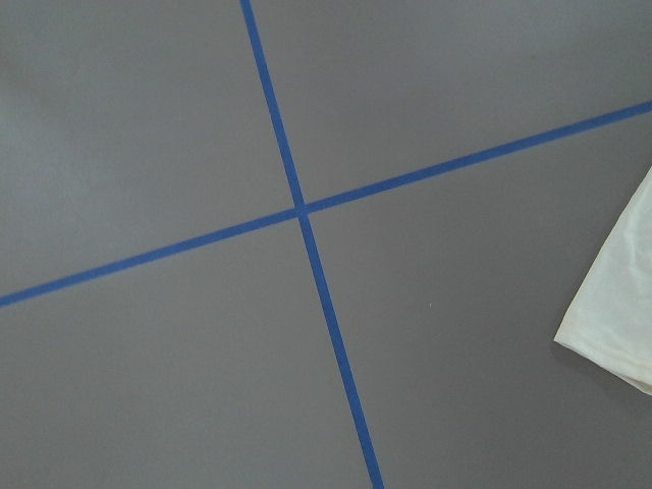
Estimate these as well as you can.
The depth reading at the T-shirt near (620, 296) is 41.3 centimeters.
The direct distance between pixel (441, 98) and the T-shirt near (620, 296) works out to 23.9 centimeters.
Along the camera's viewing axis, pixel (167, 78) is 46.5 centimeters out.
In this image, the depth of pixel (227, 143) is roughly 45.5 centimeters.
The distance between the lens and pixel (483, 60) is 44.8 centimeters.
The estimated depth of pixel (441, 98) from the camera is 44.6 centimeters.
